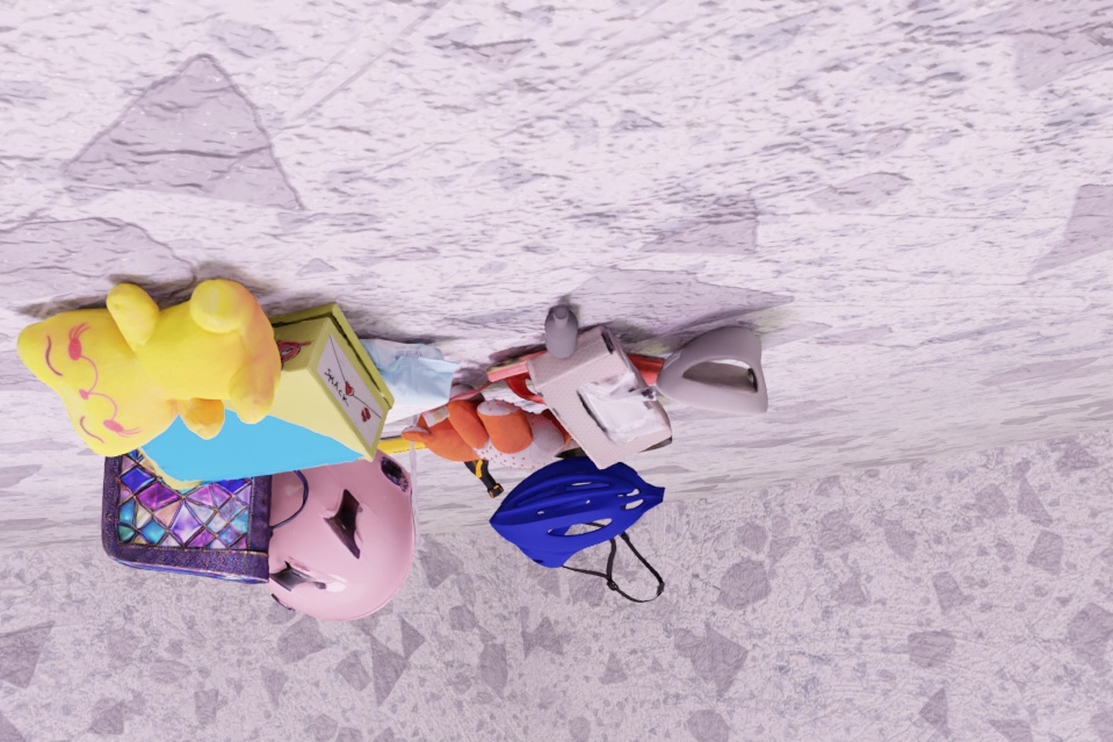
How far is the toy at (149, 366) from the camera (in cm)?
81.3
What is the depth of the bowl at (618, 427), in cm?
141.4
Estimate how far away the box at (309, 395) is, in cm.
92.0
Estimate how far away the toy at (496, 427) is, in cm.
120.8
